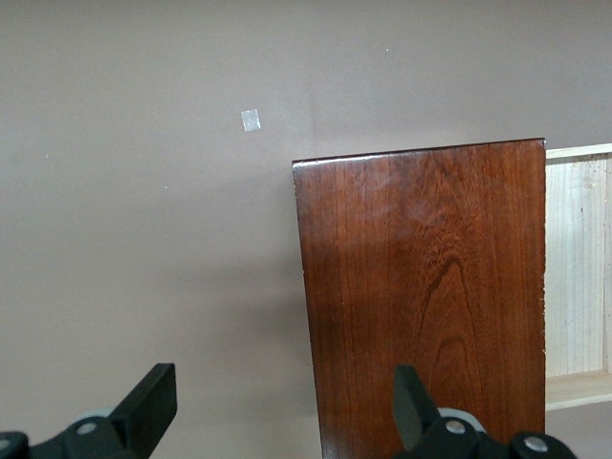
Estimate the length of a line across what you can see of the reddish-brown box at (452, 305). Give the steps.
True size ≈ 25.2 cm
Edges: (308, 318), (543, 298)
Apparent size = √((543 - 308)² + (318 - 298)²) = 236 px
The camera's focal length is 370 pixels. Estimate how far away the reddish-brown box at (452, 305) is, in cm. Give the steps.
Depth = focal length × true size / apparent size = 370 × 25.2 / 236 = 39.5 cm
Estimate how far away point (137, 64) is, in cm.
53.9
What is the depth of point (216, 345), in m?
0.609
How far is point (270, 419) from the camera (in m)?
0.632
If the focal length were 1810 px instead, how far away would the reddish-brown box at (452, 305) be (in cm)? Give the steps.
Depth = focal length × true size / apparent size = 1810 × 25.2 / 236 = 193.3 cm
